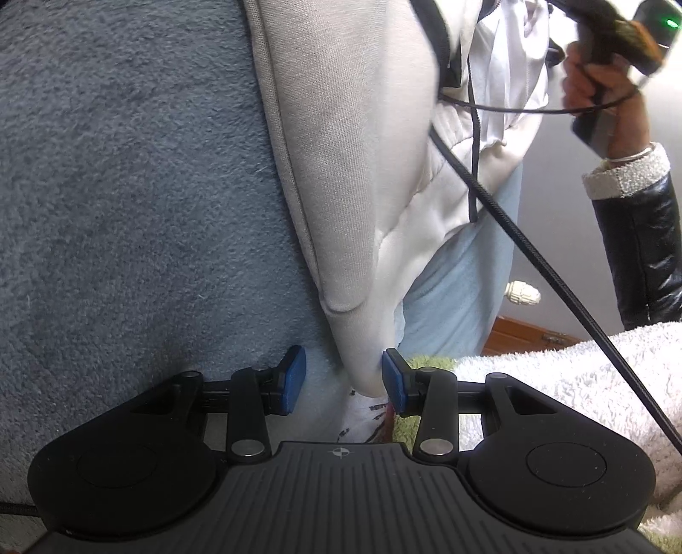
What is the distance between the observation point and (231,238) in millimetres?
95

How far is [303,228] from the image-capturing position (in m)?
0.111

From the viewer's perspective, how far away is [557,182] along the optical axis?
52.16 inches

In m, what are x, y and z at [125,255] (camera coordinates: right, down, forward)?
(-0.054, -0.006, 0.066)

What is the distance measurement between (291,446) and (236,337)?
61mm

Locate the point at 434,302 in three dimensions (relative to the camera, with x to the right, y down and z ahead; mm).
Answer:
(117, 30, 393)

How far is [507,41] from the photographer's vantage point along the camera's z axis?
305 millimetres

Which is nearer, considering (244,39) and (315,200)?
(244,39)

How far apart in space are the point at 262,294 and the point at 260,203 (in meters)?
0.035

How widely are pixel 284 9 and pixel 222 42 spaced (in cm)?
1.9

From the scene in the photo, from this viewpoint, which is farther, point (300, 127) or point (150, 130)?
point (300, 127)

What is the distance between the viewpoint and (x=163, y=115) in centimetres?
6.2

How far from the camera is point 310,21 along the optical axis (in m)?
0.065

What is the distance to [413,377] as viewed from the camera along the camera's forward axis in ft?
0.345

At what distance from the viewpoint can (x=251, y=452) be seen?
6.0cm

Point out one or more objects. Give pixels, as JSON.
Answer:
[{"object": "white towel", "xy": [554, 375]}, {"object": "black cable", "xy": [533, 256]}, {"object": "jacket", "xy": [362, 375]}]

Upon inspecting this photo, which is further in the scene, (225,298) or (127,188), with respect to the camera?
(225,298)

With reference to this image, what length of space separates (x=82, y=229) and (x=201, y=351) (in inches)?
2.40
